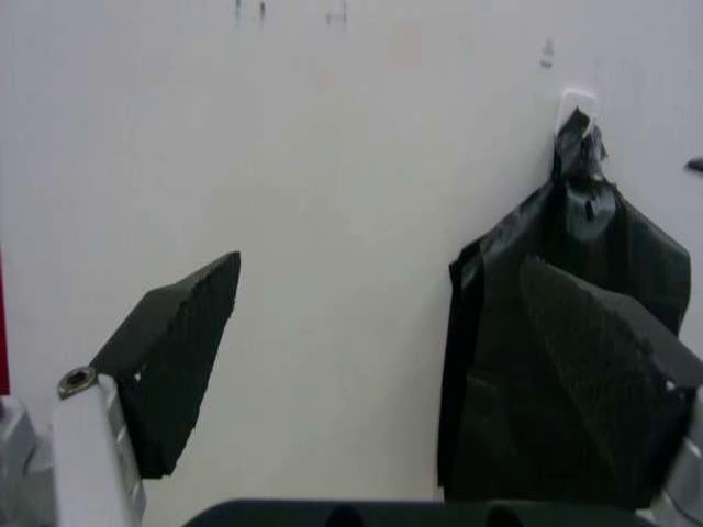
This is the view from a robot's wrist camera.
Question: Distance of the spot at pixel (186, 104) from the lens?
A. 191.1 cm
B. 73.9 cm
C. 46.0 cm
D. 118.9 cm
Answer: C.

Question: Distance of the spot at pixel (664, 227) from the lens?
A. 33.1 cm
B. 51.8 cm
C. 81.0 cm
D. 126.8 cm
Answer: B.

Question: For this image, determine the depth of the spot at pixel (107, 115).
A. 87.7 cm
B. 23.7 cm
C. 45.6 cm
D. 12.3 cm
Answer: C.

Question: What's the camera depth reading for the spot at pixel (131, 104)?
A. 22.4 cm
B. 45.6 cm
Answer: B.

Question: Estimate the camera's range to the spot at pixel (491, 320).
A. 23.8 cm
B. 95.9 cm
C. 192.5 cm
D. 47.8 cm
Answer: D.

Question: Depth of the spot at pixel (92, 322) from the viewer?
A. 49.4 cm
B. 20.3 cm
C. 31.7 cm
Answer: A.

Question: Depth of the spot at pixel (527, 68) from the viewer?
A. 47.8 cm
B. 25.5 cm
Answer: A.

